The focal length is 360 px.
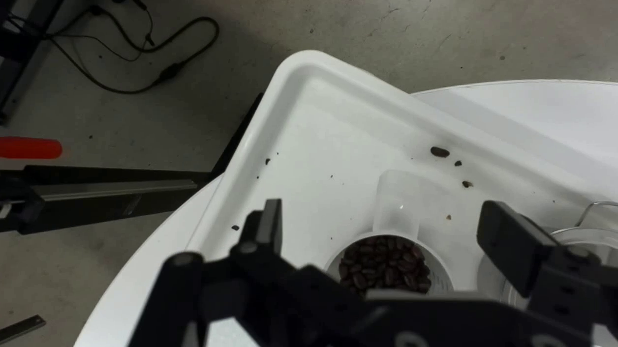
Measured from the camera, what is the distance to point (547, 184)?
0.276m

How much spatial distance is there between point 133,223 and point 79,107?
434mm

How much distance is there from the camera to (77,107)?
121.7cm

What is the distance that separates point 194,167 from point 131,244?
343mm

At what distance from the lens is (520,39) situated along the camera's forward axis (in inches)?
39.65

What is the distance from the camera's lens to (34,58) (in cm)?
124.0

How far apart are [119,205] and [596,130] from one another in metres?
0.666

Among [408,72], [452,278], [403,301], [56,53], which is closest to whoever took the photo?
[403,301]

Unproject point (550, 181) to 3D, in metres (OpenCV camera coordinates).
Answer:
(0.182, 0.006, 0.270)

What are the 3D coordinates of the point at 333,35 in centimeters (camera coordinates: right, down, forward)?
(7.4, -42.1, 109.3)

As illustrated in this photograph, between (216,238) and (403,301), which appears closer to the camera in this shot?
(403,301)

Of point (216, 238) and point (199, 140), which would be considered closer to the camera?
point (216, 238)

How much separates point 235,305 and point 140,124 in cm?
121.3

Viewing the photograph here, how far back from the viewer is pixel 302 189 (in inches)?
12.50

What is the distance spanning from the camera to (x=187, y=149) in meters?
1.164

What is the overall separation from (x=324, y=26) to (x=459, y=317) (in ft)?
3.668

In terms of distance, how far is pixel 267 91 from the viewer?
0.295m

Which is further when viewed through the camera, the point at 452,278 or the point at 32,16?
the point at 32,16

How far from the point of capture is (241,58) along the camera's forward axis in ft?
3.737

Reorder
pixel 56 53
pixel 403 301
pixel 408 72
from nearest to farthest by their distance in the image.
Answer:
pixel 403 301
pixel 408 72
pixel 56 53

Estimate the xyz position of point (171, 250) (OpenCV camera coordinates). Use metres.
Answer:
(-0.126, 0.071, 0.333)

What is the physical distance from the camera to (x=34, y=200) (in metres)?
0.306

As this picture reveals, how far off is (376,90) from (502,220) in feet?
0.555
